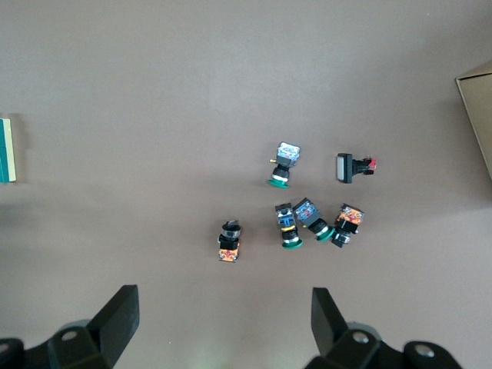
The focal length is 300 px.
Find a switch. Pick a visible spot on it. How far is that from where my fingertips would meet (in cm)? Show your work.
Where the fingertips would meet: at (228, 294), depth ~ 16.4 cm
Switch: at (7, 150), depth ~ 55.8 cm
Forward = object depth - fingertip depth = 55.8 - 16.4 = 39.4 cm
Right of the fingertips ~ -44.5 cm
Down from the fingertips ~ -12.7 cm
Total distance = sqrt(forward**2 + right**2 + down**2) = sqrt(39.4**2 + (-44.5)**2 + (-12.7)**2) = 60.8 cm
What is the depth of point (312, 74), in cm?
50.8
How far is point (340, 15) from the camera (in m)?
0.486
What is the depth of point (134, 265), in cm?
60.6
